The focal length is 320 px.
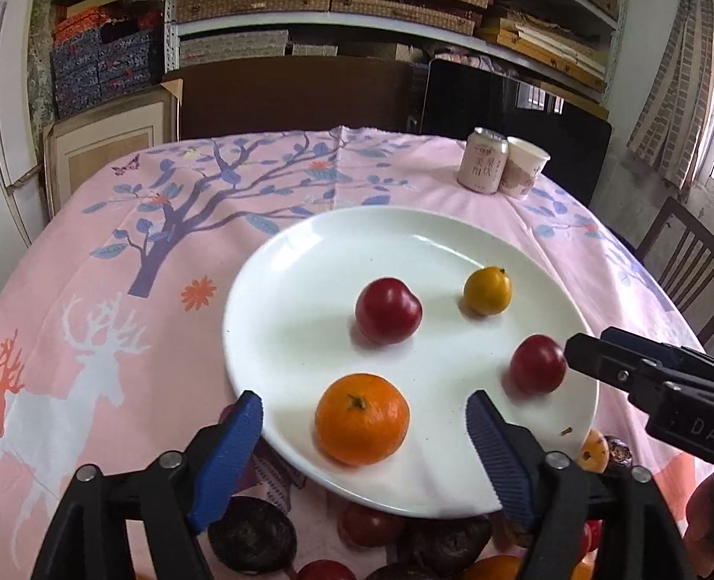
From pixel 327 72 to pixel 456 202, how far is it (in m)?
0.862

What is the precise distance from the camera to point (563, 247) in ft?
1.153

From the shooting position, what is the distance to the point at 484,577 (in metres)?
0.087

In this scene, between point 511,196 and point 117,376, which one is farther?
point 511,196

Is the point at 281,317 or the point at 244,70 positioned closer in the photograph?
the point at 281,317

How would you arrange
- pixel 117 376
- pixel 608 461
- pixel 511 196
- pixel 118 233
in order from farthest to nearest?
pixel 511 196 > pixel 118 233 > pixel 117 376 > pixel 608 461

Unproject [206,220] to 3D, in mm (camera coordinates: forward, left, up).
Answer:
(308, 158, 75)

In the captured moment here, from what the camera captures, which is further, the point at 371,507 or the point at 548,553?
the point at 371,507

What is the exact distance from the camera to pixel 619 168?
43.24 inches

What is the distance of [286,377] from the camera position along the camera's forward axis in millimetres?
176

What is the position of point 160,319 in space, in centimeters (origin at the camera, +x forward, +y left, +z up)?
(21.1, 15.0, -2.0)

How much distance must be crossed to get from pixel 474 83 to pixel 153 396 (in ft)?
4.058

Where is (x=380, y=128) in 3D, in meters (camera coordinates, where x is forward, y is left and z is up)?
(1.082, -0.083, 0.602)

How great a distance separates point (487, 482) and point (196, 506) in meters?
0.142

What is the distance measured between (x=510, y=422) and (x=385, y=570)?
0.119 meters

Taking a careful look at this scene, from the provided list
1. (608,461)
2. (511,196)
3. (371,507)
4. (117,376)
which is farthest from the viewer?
(511,196)

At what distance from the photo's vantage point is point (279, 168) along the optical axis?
42.7cm

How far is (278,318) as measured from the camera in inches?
8.15

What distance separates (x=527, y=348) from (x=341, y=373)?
0.384 feet

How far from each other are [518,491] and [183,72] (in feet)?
4.234

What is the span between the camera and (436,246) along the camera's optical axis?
290mm

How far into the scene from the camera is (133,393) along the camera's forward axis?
0.537 feet

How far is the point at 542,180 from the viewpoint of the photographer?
51.6 centimetres
